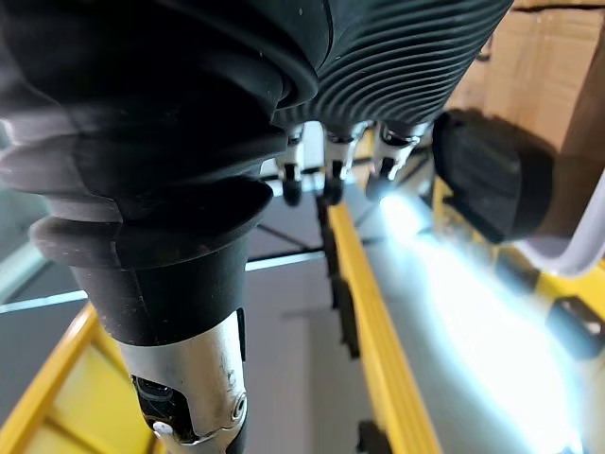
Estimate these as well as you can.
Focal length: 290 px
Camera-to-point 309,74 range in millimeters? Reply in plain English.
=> Relative to the camera, point 309,74 sits at a depth of 63 mm.
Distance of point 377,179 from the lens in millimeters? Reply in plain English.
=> From the lens, point 377,179 is about 176 mm away.
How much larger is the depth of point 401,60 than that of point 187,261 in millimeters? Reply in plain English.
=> Relative to the camera, point 401,60 is deeper than point 187,261 by 20 mm.
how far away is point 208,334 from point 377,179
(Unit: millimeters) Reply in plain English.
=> Point 377,179 and point 208,334 sit about 138 mm from each other.
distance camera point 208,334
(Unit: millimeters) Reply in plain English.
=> Relative to the camera, point 208,334 sits at a depth of 79 mm.
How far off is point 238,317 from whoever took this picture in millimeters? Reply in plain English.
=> The distance between the lens and point 238,317 is 88 mm.
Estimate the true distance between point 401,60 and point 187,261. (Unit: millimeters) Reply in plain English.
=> A straight line from point 401,60 to point 187,261 would be 83 mm long.
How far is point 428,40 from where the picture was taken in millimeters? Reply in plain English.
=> The estimated depth of point 428,40 from the camera is 79 mm.
